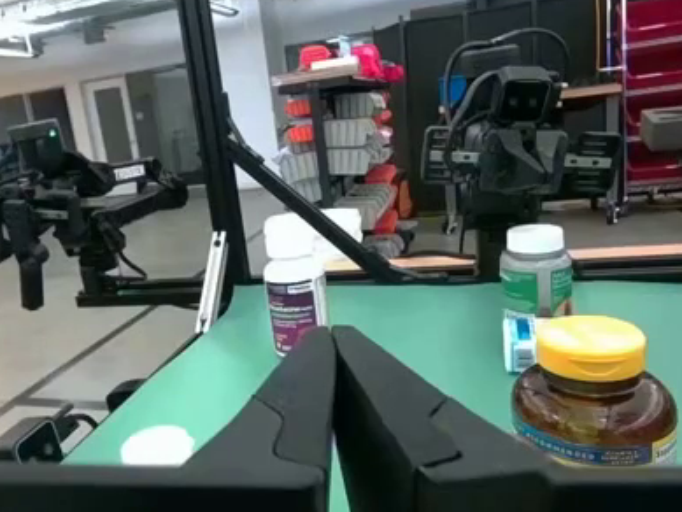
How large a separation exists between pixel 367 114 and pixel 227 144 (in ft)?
7.58

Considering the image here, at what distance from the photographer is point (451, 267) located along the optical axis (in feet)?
2.63

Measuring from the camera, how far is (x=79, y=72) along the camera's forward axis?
15.823 ft

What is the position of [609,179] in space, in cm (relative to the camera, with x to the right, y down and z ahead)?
(25.7, -7.4, 58.0)

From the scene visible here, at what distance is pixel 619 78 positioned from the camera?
3660 millimetres

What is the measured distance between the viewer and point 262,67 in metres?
4.88

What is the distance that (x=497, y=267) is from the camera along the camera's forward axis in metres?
0.75

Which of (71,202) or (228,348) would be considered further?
(71,202)

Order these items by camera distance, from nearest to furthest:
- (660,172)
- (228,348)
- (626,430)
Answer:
(626,430)
(228,348)
(660,172)

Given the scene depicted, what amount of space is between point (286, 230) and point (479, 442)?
522 mm

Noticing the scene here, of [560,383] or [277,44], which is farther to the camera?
[277,44]

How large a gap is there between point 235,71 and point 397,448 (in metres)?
5.17

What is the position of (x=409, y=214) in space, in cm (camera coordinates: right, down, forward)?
(45.1, -28.3, 395.9)

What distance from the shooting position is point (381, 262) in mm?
769

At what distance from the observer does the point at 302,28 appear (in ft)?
15.88

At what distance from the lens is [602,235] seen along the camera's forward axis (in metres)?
3.43

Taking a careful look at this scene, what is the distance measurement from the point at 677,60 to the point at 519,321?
3899 millimetres

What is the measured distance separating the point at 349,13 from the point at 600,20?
2.00m

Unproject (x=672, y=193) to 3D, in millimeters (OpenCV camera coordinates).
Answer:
(2048, -391, 3776)

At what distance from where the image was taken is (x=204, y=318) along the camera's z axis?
71.6 centimetres

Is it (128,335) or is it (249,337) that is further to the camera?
(128,335)

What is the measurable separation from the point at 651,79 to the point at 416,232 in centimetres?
165.8

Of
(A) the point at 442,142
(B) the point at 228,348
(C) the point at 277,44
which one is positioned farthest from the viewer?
(C) the point at 277,44
